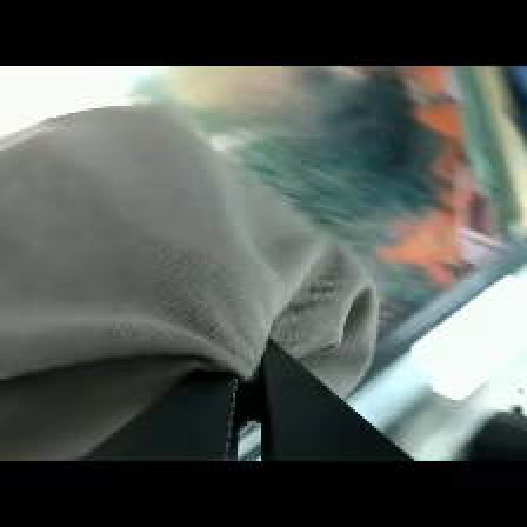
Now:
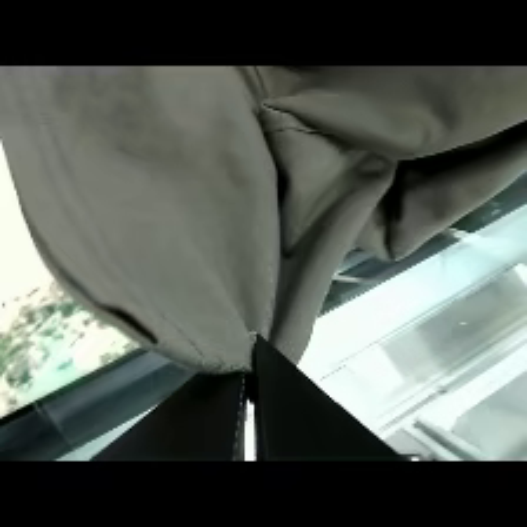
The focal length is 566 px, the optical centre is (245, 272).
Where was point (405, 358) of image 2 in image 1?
out of view
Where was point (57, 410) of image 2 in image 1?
out of view
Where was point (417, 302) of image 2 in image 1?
out of view
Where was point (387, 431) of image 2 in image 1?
out of view
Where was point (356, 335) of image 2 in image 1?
out of view
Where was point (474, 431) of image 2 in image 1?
out of view
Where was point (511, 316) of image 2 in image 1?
out of view
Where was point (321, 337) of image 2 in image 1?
out of view
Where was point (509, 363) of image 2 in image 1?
out of view
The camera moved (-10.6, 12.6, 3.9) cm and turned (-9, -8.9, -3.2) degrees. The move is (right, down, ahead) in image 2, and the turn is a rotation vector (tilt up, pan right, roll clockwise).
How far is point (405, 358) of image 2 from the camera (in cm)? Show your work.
In image 1: out of view, so can't triangulate
Estimated depth ≈ 38.3 cm
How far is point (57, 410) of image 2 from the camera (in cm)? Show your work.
In image 1: out of view, so can't triangulate
Estimated depth ≈ 30.2 cm
